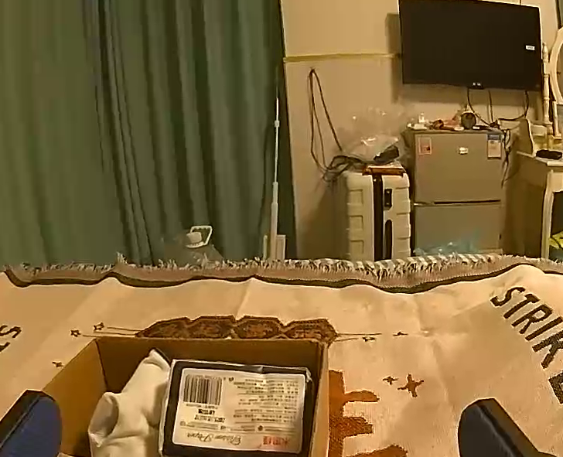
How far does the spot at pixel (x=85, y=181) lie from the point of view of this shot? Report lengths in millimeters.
2035 mm

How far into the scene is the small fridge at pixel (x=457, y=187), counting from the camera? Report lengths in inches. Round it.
74 in

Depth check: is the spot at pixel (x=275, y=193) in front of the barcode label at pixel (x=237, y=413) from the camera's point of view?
no

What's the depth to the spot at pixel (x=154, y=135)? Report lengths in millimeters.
2319 mm

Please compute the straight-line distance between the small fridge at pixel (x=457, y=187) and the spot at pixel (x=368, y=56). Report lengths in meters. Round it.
0.74 m

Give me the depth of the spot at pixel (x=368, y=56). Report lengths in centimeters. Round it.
210 cm

